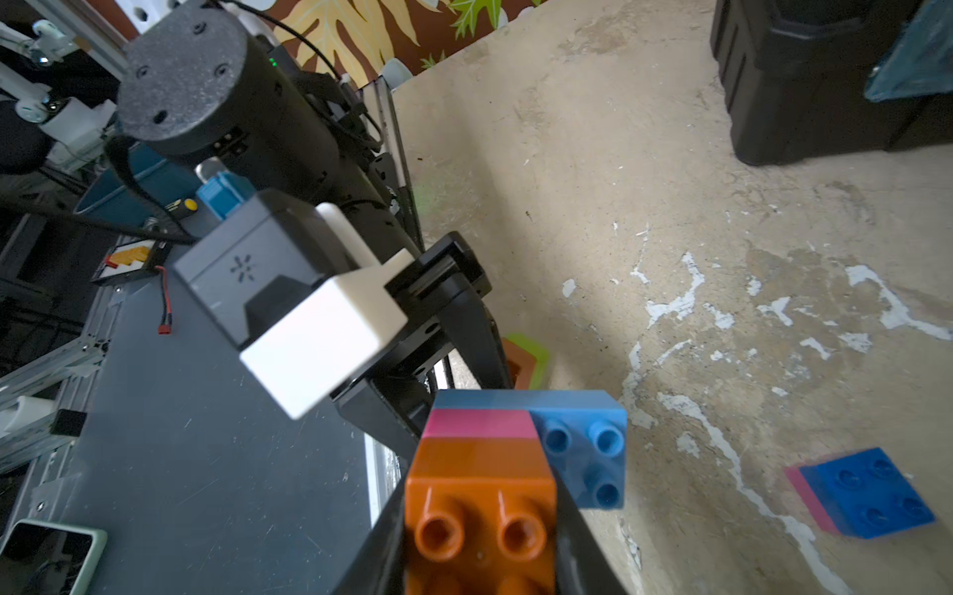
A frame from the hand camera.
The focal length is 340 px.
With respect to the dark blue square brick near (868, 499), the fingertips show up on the left side of the frame.
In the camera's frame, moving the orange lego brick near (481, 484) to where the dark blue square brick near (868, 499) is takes 19 centimetres right, 6 centimetres down and 10 centimetres forward.
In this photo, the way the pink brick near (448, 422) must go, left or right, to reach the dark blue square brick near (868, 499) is right.
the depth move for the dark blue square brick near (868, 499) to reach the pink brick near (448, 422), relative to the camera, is closer
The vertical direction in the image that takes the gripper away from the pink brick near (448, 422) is down.
